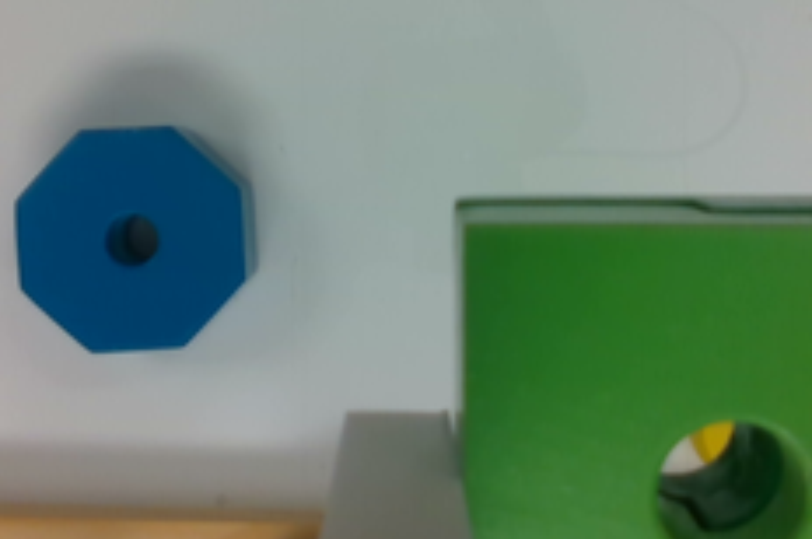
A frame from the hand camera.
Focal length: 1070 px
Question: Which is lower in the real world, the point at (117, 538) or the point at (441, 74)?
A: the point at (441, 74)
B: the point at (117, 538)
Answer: A: the point at (441, 74)

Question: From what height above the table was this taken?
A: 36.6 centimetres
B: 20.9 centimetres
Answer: A: 36.6 centimetres

